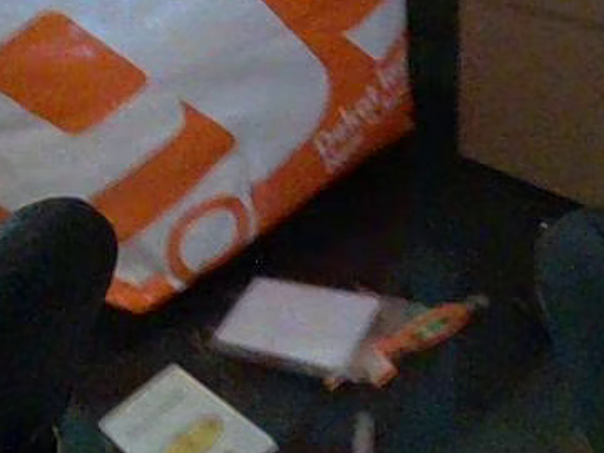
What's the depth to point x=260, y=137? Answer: Around 380mm.
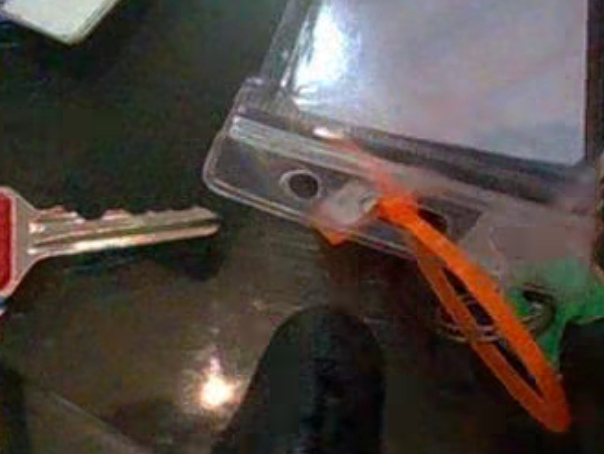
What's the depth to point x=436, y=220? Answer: Around 120mm.
